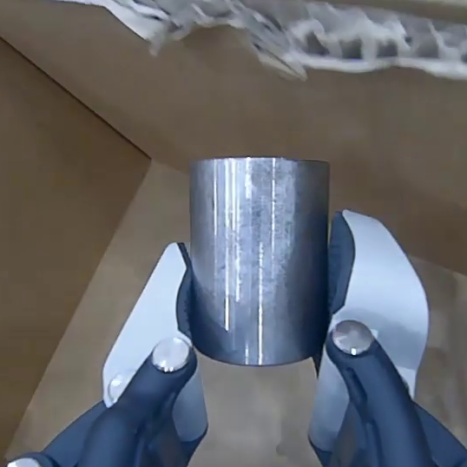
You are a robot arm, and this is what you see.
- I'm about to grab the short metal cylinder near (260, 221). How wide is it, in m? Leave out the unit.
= 0.036
